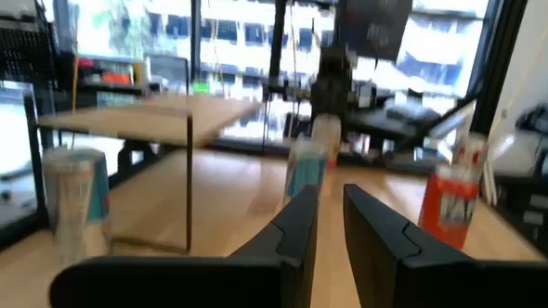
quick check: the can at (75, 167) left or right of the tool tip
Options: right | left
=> left
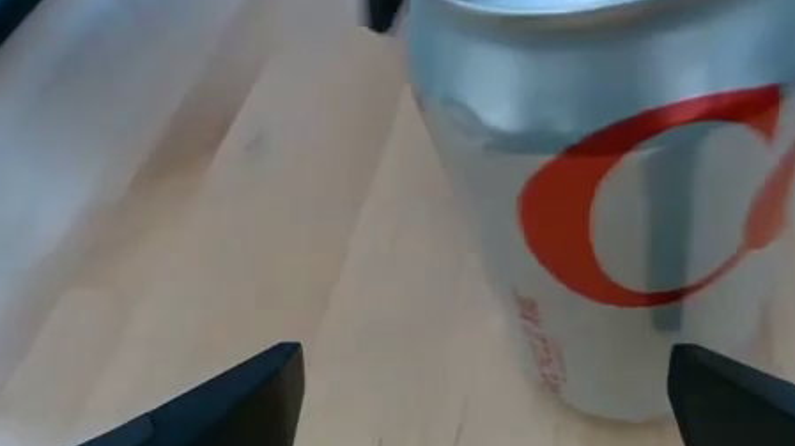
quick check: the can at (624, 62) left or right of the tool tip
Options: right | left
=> right
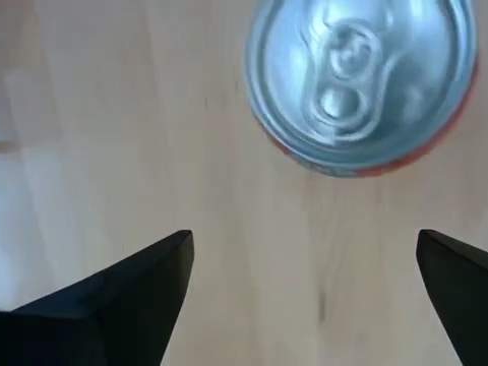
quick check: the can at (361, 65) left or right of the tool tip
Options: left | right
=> right
